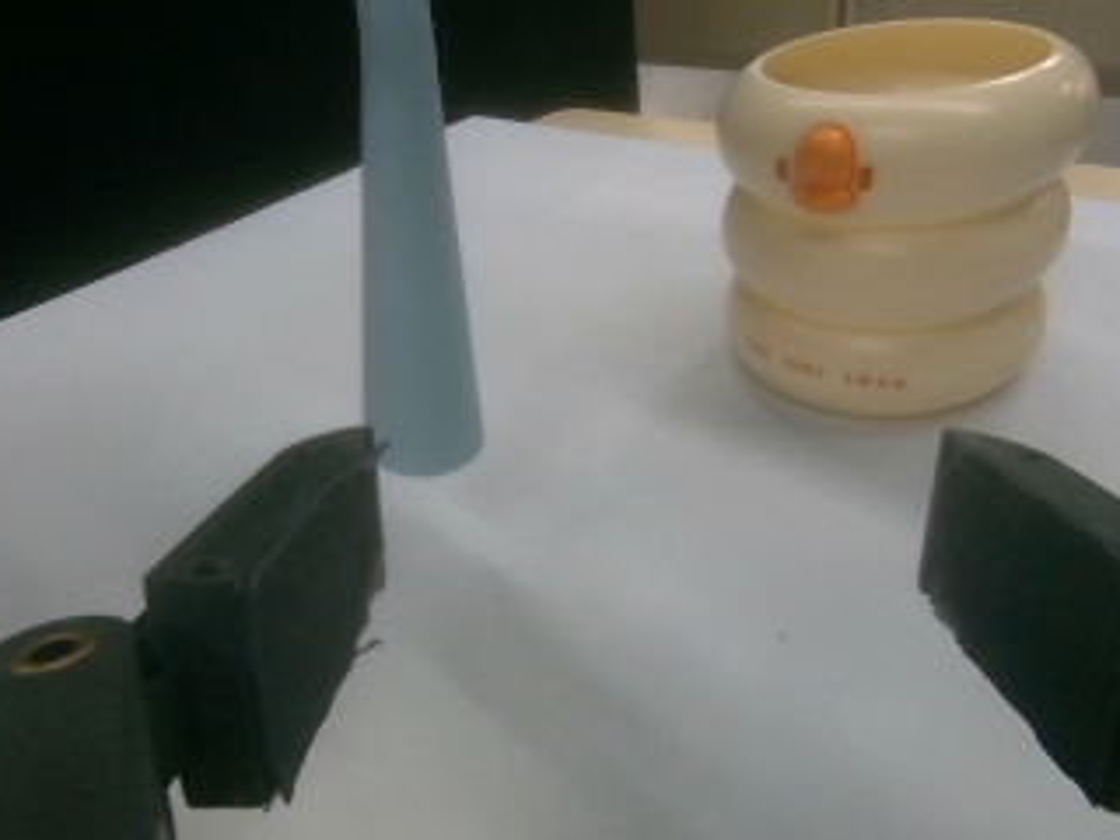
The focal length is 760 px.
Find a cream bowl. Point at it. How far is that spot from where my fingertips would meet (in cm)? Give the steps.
Where the fingertips would meet: pixel (642, 478), depth: about 11.2 cm
Cream bowl: pixel (908, 120), depth: about 18.4 cm
Ahead = object depth - fingertip depth = 18.4 - 11.2 = 7.2 cm
Right of the fingertips: about 7.1 cm
Down from the fingertips: about -8.2 cm
Straight-line distance = sqrt(ahead^2 + right^2 + down^2) = sqrt(7.2^2 + 7.1^2 + (-8.2)^2) = 13.0 cm
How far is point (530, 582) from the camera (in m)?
0.211
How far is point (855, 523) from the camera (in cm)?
21.2
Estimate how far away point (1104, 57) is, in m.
1.327
